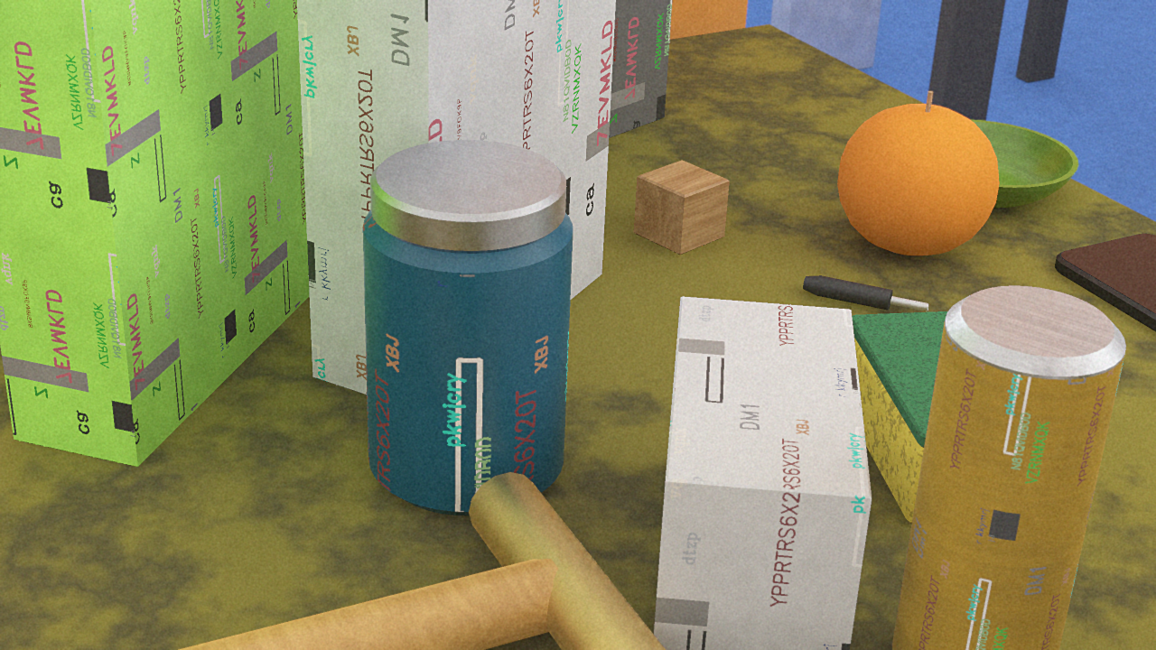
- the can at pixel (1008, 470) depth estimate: 499 millimeters
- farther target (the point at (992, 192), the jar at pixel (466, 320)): The point at (992, 192)
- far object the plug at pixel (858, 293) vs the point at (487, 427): The plug at pixel (858, 293)
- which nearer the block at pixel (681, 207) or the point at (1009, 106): The block at pixel (681, 207)
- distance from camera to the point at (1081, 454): 499 millimeters
